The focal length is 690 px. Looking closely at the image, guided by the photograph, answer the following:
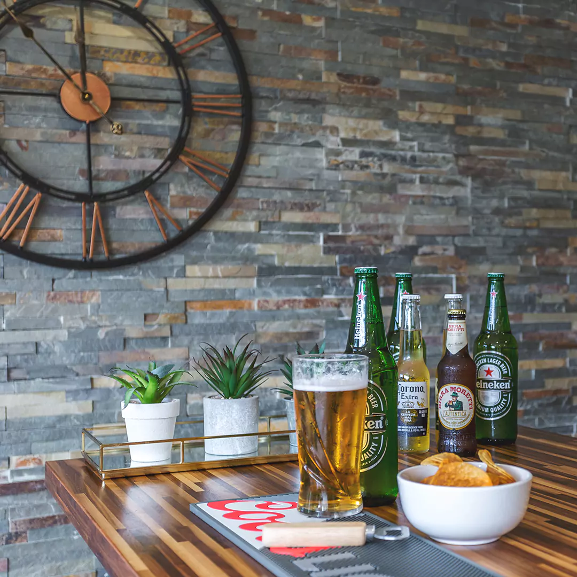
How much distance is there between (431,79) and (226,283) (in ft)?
3.51

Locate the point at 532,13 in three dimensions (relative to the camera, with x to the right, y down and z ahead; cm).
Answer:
(94, -106, 268)

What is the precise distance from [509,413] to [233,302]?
1.13 metres

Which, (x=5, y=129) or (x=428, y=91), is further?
(x=428, y=91)

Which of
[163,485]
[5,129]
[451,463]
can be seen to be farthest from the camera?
[5,129]

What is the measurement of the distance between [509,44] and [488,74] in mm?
164

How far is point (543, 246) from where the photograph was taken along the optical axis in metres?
2.68

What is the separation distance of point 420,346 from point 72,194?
1229 millimetres

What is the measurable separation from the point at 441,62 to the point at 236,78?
0.80m

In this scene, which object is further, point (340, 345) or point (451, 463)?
point (340, 345)

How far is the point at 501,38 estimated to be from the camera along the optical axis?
8.60 ft

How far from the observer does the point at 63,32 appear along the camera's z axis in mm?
2004

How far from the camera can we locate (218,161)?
2.19m

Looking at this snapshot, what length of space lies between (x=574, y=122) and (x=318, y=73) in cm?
113

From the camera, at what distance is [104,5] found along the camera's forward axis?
2.04 metres

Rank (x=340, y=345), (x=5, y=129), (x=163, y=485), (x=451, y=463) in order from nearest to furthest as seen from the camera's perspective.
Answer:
1. (x=451, y=463)
2. (x=163, y=485)
3. (x=5, y=129)
4. (x=340, y=345)

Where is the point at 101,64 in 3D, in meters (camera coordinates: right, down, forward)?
(-0.55, -0.66, 2.05)

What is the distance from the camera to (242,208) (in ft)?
7.30

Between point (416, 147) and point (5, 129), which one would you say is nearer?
point (5, 129)

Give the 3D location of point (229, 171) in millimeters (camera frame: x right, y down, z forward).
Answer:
(-185, -372, 2189)

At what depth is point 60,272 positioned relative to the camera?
6.61ft

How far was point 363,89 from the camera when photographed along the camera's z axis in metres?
2.39

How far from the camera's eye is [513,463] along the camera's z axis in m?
1.13
